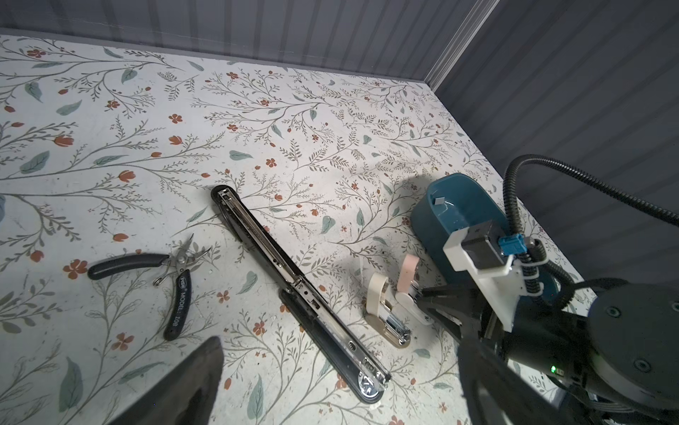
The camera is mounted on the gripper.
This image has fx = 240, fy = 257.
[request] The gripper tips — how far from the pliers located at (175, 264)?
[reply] Approx. 230 millimetres
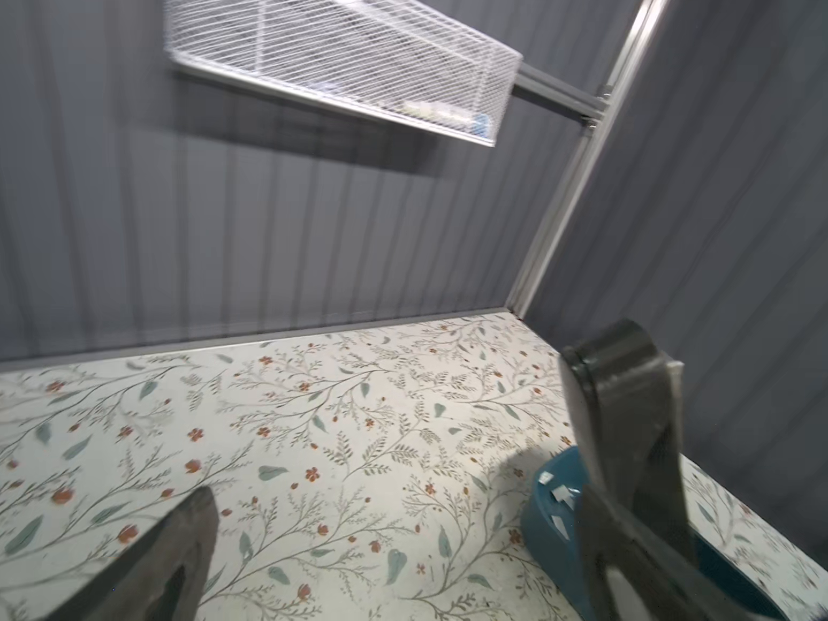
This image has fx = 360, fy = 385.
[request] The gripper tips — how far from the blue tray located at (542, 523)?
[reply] Approx. 359 millimetres
